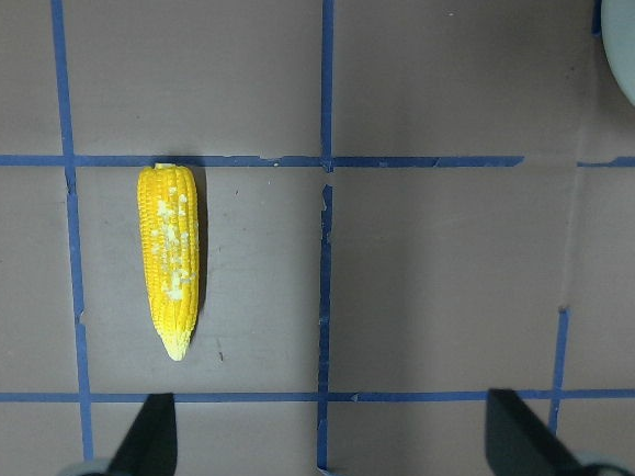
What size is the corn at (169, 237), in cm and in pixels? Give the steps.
True size ≈ 18.4 cm
Opposite edges: (164, 164), (179, 360)
Size in pixels = √((179 − 164)² + (360 − 164)²) = 197 px
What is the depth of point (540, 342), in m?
0.511
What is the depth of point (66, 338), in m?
0.501
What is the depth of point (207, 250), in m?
0.488
